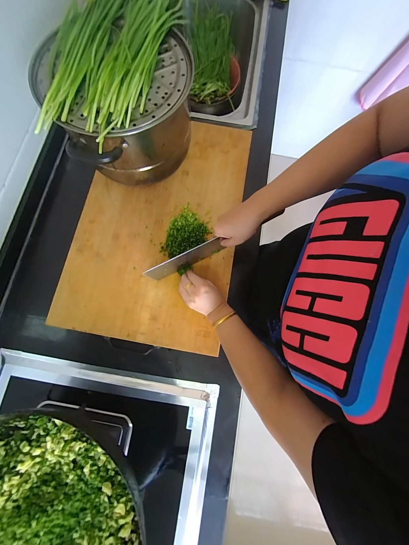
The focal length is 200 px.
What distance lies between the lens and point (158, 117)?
33.9cm

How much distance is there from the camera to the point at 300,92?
1.087 metres

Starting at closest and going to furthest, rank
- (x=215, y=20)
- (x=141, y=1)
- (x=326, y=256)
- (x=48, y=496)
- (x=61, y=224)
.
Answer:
(x=326, y=256) → (x=48, y=496) → (x=141, y=1) → (x=61, y=224) → (x=215, y=20)

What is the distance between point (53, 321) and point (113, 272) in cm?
16.4

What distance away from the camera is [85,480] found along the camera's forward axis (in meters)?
0.289

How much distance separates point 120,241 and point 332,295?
448mm

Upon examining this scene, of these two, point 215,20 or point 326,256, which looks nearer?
point 326,256

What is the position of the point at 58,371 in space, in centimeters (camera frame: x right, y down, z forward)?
(-31.9, 21.8, 42.7)

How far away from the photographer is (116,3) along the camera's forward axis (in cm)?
38.2

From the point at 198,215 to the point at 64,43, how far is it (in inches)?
15.48

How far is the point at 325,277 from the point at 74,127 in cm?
44.4

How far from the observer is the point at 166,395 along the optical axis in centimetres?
42.0

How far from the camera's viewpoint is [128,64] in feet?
1.048

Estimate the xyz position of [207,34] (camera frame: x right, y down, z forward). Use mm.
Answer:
(10, -851, 699)

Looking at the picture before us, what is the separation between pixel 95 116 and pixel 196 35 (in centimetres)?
70.6

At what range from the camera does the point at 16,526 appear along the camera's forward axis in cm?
27.5

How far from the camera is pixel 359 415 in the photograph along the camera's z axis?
0.138 metres

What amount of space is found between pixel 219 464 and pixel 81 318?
0.428 meters

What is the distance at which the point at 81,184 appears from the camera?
22.31 inches

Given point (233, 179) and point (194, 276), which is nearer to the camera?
point (194, 276)

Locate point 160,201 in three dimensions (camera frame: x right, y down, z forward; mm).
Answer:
(-112, -181, 496)

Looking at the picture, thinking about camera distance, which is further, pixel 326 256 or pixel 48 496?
pixel 48 496

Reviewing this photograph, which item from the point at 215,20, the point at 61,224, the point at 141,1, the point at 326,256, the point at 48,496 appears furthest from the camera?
the point at 215,20
